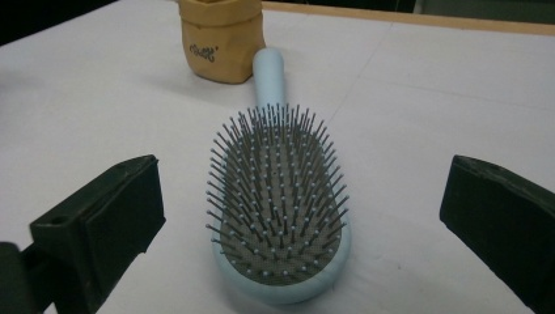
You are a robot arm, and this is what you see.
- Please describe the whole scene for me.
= The view looks across a white surface, with dark gripper fingers coming in from the left and right edges. A pale blue paddle brush with dark bristles lies in the middle, its handle pointing away from the camera. Behind it stands a tan, sack-like container with some dark markings, and a wood-coloured edge runs along the far side.
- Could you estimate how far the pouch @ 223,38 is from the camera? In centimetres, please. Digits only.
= 25.0
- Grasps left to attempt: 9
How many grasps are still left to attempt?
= There are 9 grasps left to attempt.
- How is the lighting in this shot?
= The lighting is soft and rather dim, with only faint shadows.
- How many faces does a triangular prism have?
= Five faces
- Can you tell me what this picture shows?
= A light blue hairbrush lies bristles-up on a white surface between two dark gripper fingers, with a tan sack-shaped container behind it.
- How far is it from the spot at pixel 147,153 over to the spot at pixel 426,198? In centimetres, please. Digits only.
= 19.8
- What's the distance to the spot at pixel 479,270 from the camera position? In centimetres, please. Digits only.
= 13.7
